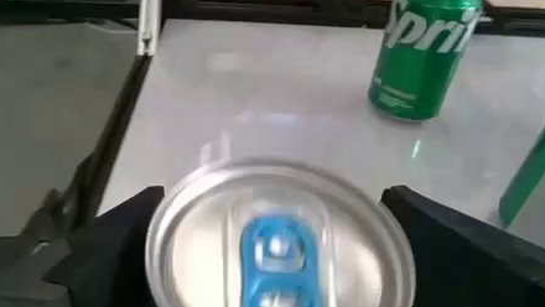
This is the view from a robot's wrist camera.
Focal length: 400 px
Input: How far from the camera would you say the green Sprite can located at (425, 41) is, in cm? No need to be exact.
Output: about 32 centimeters
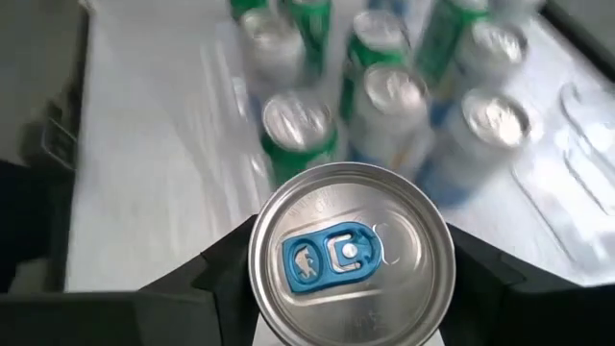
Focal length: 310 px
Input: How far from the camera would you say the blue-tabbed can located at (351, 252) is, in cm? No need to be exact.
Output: about 8 centimeters
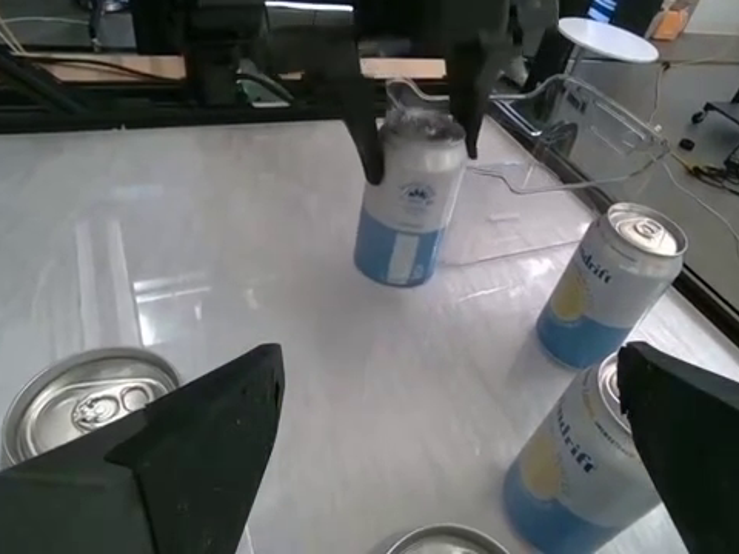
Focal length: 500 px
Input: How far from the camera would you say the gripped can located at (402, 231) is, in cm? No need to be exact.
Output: about 35 centimeters
